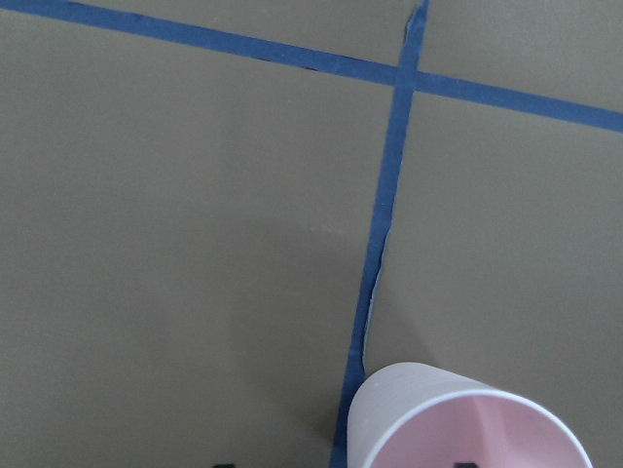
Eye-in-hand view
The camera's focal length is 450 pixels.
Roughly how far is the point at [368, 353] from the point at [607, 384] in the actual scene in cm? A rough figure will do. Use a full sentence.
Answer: Between the point at [368, 353] and the point at [607, 384], the distance is 12 cm.
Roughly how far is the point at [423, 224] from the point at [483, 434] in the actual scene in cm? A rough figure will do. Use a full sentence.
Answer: Between the point at [423, 224] and the point at [483, 434], the distance is 10 cm.
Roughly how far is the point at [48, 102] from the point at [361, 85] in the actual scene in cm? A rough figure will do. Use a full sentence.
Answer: Between the point at [48, 102] and the point at [361, 85], the distance is 15 cm.
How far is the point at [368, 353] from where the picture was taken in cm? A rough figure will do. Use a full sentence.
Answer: The depth of the point at [368, 353] is 22 cm.
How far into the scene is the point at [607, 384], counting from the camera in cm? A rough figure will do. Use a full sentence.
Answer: Looking through the camera, the point at [607, 384] is about 23 cm away.
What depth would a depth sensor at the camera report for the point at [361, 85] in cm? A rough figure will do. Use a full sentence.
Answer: The distance between the lens and the point at [361, 85] is 23 cm.
